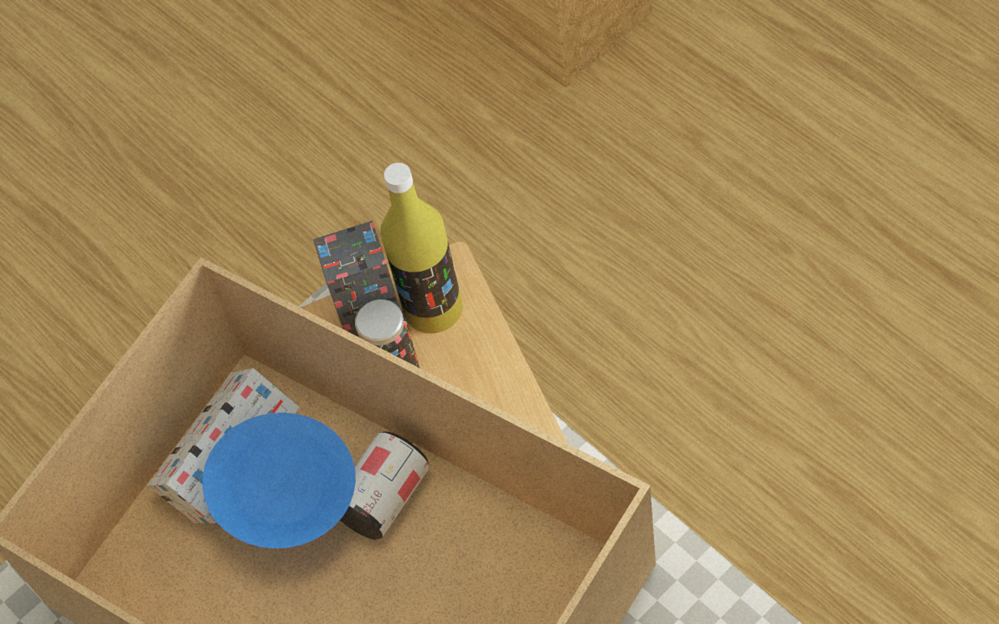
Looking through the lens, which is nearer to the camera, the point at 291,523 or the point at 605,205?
the point at 291,523

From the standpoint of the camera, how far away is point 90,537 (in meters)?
2.116

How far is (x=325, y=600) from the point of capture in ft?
6.821

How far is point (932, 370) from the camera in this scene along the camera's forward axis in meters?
2.964

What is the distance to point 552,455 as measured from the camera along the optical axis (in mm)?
1938

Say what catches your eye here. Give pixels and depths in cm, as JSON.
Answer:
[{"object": "can", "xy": [384, 483], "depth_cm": 206.9}, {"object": "bottle", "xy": [419, 257], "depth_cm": 209.3}]

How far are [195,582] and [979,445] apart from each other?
1.385 metres

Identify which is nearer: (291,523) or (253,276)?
(291,523)

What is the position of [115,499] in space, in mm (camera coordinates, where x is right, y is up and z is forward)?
(-459, -224, 2128)

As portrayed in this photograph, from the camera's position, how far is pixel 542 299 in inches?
122.50

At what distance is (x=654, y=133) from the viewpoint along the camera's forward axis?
3.264 metres

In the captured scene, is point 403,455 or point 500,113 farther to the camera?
point 500,113

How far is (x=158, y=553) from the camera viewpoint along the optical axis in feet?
6.993

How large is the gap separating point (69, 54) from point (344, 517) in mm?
1731

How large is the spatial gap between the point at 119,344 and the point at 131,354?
3.812 feet

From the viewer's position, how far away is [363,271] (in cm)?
209.0

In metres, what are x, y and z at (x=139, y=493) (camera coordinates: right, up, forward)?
(-0.440, -0.222, 2.173)

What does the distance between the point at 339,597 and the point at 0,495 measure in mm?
1155
